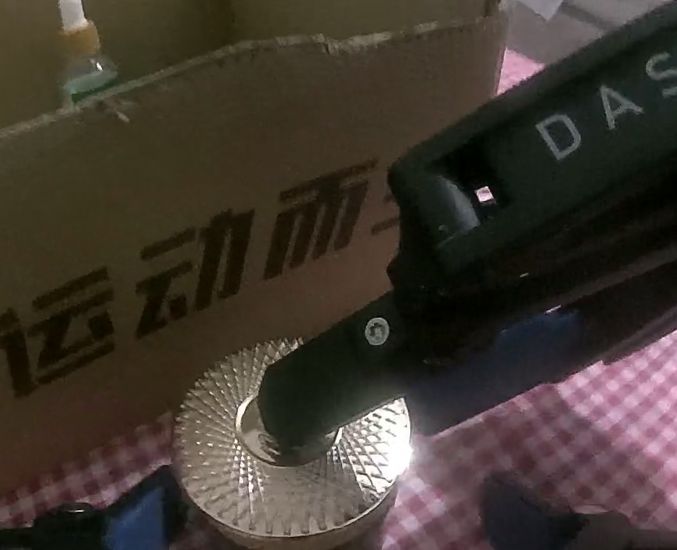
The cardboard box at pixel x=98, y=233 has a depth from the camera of 13cm.
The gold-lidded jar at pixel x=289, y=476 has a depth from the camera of 12cm.
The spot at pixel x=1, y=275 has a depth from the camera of 12cm.
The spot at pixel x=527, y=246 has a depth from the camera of 7cm.
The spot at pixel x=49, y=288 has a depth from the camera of 13cm.
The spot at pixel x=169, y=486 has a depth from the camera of 12cm.
